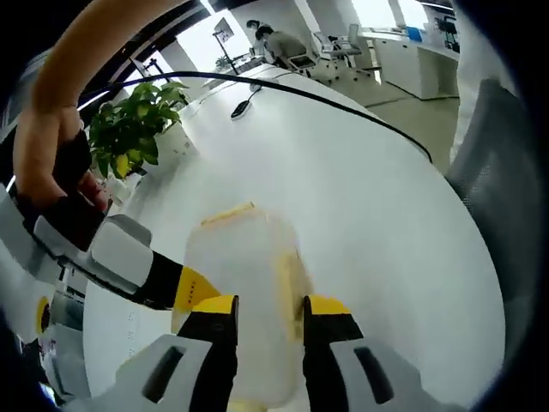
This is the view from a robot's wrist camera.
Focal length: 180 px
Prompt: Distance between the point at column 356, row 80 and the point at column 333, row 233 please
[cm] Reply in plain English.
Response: The distance from the point at column 356, row 80 to the point at column 333, row 233 is 307.6 centimeters.

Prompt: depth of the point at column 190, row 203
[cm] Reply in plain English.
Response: The camera is separated from the point at column 190, row 203 by 36.4 centimeters.

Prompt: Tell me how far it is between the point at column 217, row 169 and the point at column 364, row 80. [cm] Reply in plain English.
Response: From the point at column 217, row 169 to the point at column 364, row 80 it is 296.8 centimeters.

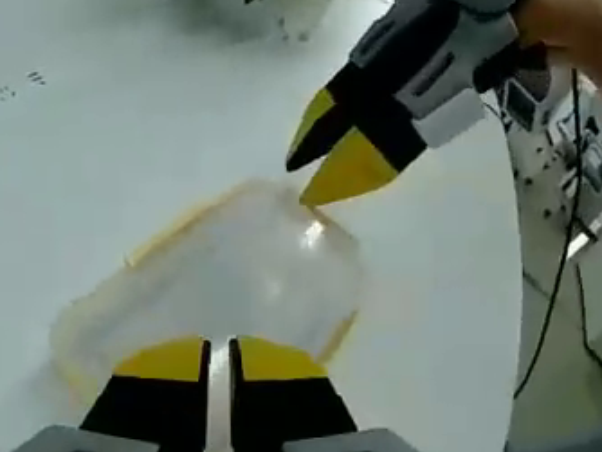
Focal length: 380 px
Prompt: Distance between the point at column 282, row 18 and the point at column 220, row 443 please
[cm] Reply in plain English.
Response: The distance from the point at column 282, row 18 to the point at column 220, row 443 is 58.3 centimeters.

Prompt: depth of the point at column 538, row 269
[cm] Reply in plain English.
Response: The camera is separated from the point at column 538, row 269 by 195.7 centimeters.

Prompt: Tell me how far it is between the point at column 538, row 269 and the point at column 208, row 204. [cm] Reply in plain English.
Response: From the point at column 538, row 269 to the point at column 208, row 204 it is 225.5 centimeters.

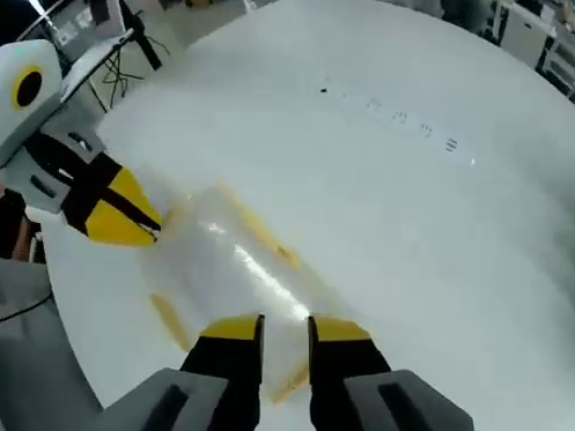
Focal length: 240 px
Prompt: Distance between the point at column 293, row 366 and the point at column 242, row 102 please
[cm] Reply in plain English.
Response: The distance from the point at column 293, row 366 to the point at column 242, row 102 is 38.6 centimeters.

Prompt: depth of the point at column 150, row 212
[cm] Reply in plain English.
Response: The camera is separated from the point at column 150, row 212 by 15.3 centimeters.

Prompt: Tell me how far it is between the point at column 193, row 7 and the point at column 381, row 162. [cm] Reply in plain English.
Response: From the point at column 193, row 7 to the point at column 381, row 162 it is 584.4 centimeters.

